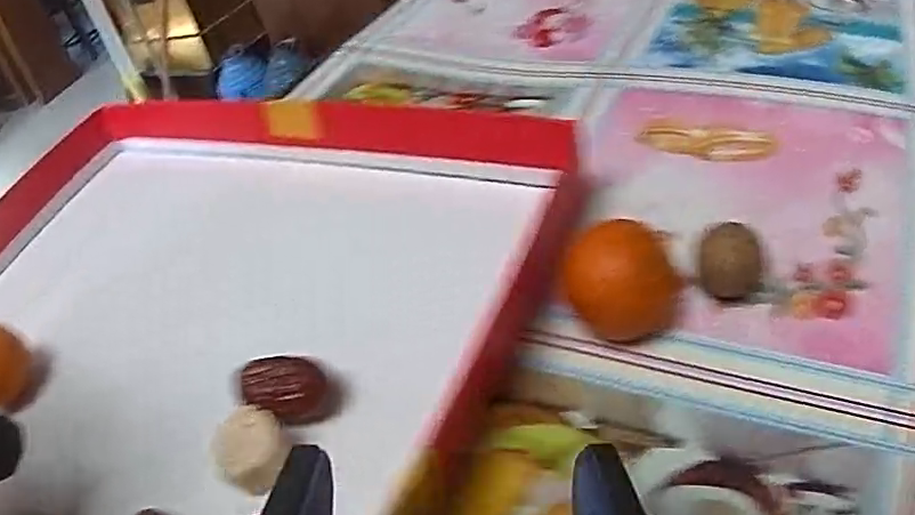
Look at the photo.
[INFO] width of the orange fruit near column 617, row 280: 2.9 centimeters
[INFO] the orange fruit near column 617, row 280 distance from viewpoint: 17.7 centimeters
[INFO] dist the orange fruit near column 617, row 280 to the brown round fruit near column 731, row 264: 3.5 centimeters
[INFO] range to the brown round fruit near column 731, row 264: 18.3 centimeters
